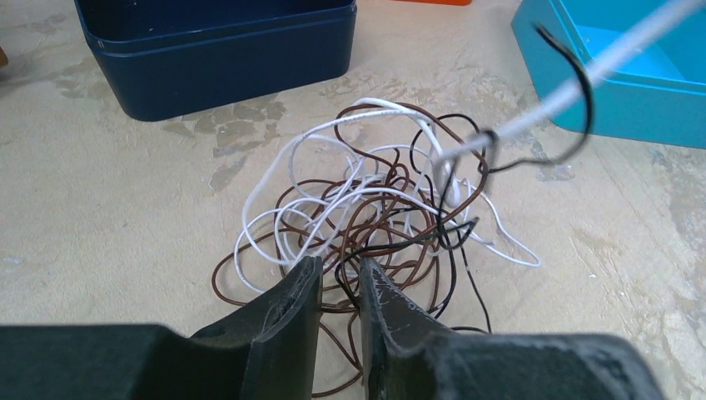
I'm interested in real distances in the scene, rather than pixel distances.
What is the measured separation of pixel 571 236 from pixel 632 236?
0.163ft

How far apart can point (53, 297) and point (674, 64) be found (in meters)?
0.588

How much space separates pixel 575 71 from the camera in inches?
10.74

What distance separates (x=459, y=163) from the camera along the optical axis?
0.887 ft

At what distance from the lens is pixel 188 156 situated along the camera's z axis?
240 mm

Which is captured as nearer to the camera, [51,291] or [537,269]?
[51,291]

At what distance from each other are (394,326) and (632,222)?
0.270 metres

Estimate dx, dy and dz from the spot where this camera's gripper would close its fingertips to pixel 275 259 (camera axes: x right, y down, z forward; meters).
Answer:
(-0.038, 0.006, 0.051)

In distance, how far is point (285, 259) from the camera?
20.5 cm

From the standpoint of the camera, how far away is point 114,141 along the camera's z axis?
9.38 inches

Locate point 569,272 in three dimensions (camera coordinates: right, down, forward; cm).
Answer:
(13.7, 4.5, 23.1)

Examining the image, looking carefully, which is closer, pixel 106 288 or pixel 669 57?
pixel 106 288

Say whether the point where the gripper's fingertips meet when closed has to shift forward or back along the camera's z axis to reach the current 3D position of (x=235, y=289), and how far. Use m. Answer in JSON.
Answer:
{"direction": "forward", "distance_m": 0.047}

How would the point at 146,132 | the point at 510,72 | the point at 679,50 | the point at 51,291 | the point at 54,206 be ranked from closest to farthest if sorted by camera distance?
1. the point at 51,291
2. the point at 54,206
3. the point at 146,132
4. the point at 510,72
5. the point at 679,50

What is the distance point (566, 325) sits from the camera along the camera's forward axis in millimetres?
210

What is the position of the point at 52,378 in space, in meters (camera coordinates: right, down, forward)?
(-0.026, 0.015, 0.030)

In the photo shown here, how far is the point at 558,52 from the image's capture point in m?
0.306

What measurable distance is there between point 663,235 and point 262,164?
294 millimetres

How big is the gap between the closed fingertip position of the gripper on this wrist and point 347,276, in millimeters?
51

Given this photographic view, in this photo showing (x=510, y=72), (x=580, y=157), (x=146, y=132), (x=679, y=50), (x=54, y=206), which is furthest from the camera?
(x=679, y=50)

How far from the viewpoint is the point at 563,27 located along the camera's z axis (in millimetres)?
305

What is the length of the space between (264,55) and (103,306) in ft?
0.606

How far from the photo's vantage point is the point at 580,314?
216mm

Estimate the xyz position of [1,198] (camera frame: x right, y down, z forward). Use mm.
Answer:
(-206, -3, 205)

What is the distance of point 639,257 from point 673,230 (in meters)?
0.046

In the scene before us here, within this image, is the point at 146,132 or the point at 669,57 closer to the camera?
the point at 146,132

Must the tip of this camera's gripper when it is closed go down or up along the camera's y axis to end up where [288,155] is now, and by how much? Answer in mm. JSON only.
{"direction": "up", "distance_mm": 59}
